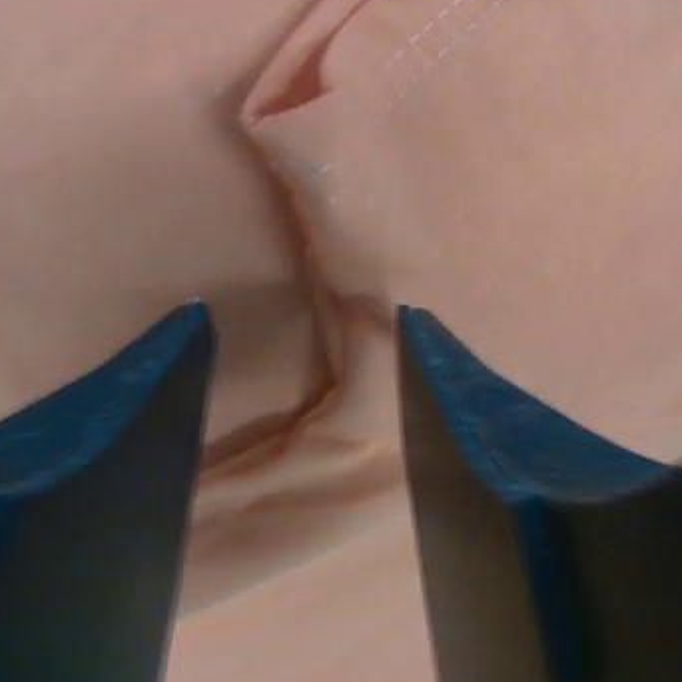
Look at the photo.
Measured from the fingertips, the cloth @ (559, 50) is 7.9 centimeters away.
